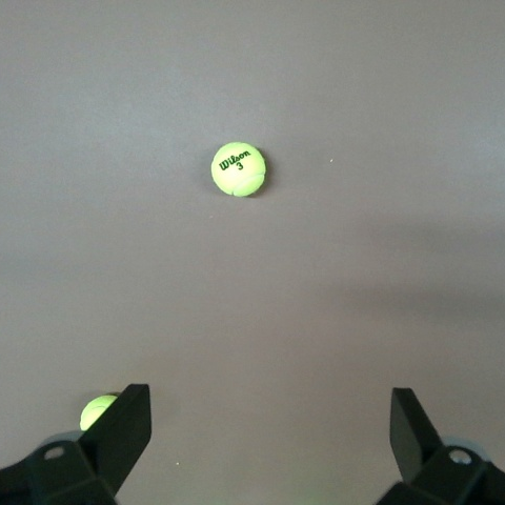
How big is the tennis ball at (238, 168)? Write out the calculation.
Physical span ≈ 6.6 cm
Endpoints: (238, 142), (238, 196)
Apparent span = 196 − 142 = 54 px
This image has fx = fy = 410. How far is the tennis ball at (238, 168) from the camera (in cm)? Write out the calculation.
Distance = focal length × physical span ÷ apparent span = 410 × 6.6 ÷ 54 = 50.1 cm
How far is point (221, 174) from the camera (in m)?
0.508
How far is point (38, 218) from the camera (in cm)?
58.3
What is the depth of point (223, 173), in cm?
50.5
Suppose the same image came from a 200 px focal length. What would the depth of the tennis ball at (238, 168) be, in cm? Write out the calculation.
Distance = focal length × physical span ÷ apparent span = 200 × 6.6 ÷ 54 = 24.4 cm
